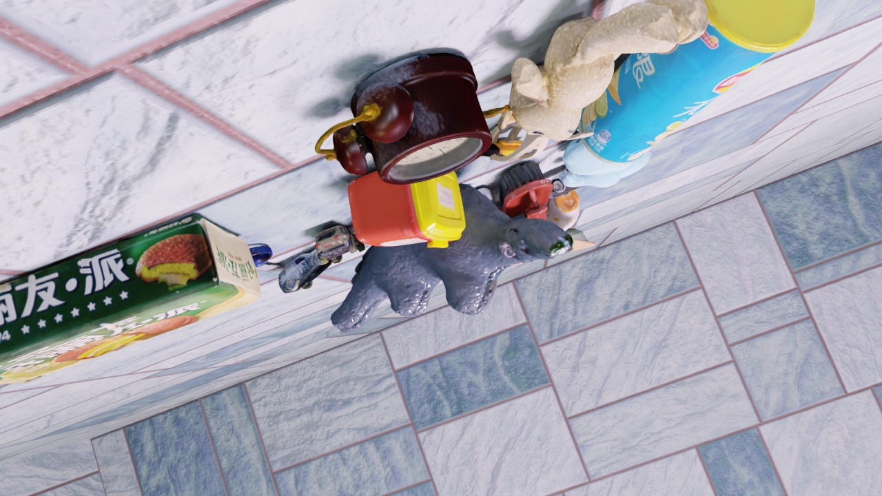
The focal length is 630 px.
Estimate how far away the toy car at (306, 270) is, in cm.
77.1
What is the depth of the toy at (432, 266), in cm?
66.7
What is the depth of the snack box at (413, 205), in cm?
56.2
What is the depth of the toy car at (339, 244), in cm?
70.5
